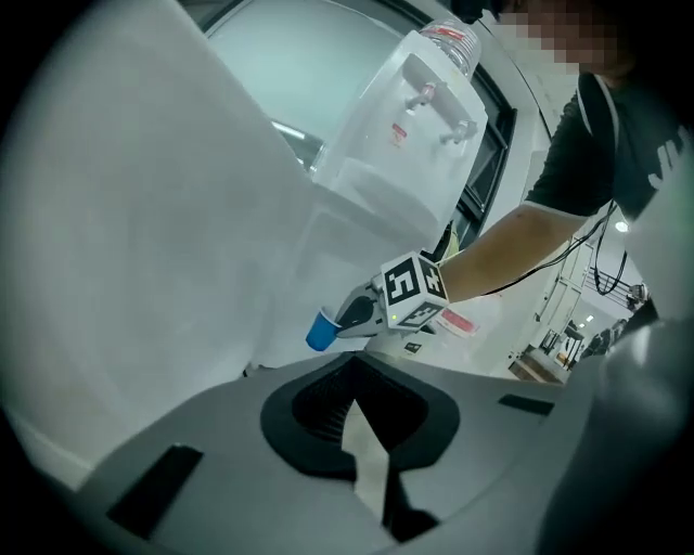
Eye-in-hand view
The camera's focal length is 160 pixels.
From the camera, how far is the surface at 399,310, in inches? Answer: I'd say 7.6in.
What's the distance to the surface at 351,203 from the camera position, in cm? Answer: Around 26.0cm.
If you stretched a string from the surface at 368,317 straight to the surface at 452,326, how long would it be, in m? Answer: I get 0.570m.
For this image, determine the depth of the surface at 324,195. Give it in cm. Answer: I'd say 24.0cm.
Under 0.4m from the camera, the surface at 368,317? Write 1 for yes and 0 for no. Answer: 1
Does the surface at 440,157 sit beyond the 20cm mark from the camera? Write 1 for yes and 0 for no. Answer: 1
